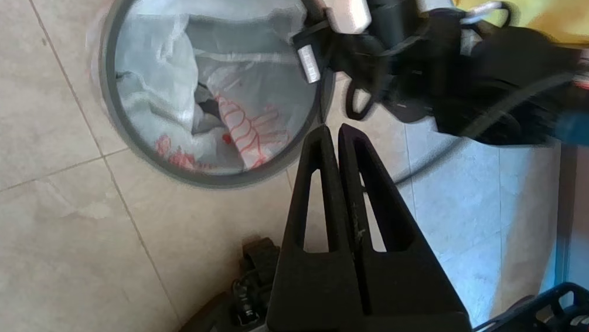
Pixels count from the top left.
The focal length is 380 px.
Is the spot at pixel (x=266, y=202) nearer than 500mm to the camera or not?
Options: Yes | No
No

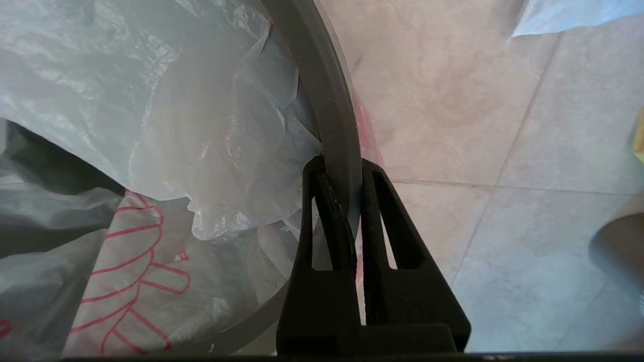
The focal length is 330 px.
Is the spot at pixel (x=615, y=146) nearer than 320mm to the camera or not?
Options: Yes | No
No

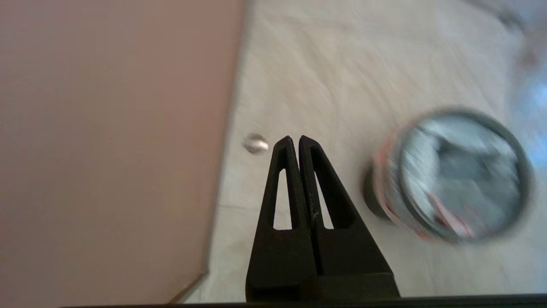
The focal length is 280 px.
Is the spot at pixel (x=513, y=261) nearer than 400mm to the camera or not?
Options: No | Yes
No

